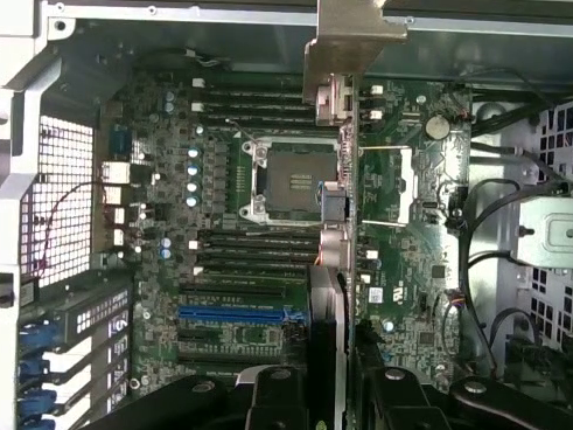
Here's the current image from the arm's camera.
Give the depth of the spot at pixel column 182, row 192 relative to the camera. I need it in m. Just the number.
0.400

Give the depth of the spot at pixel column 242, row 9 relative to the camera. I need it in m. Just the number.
0.241

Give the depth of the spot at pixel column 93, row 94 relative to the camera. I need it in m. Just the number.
0.326

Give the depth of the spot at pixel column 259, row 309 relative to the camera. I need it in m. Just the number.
0.401

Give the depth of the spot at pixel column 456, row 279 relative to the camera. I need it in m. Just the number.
0.390

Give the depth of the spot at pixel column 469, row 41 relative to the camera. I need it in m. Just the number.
0.255

